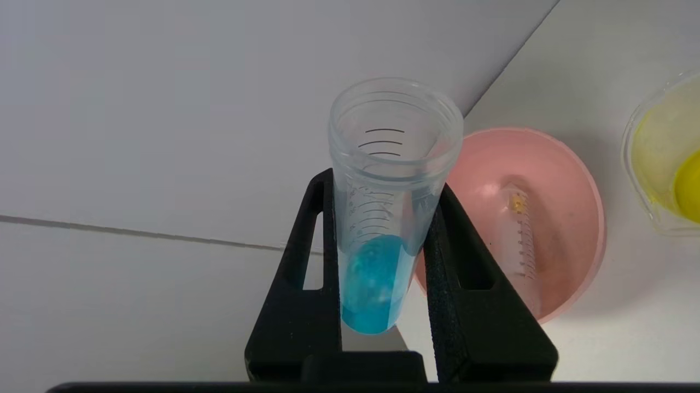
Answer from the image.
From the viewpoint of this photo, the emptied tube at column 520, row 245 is 279 mm away.
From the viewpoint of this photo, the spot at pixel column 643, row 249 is 249 mm away.
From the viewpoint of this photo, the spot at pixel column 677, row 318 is 228 mm away.
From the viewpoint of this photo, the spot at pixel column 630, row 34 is 276 mm away.
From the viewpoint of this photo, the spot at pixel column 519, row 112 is 332 mm away.
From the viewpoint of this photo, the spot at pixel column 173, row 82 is 242 mm away.
